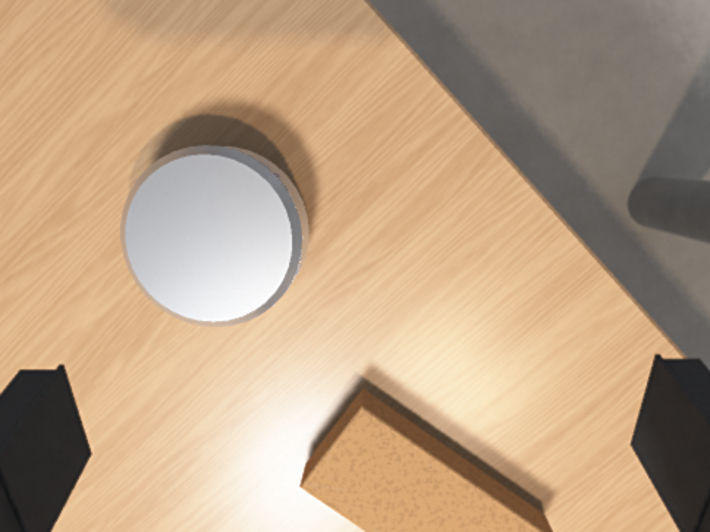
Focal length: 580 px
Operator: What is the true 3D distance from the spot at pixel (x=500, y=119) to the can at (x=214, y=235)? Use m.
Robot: 0.853
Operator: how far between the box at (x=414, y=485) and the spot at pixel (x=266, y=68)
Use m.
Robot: 0.222
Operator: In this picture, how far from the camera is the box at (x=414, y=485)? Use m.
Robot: 0.296
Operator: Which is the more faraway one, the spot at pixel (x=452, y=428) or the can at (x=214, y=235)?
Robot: spot at pixel (x=452, y=428)
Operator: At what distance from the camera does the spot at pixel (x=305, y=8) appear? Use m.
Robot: 0.279
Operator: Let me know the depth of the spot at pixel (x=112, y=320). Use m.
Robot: 0.313
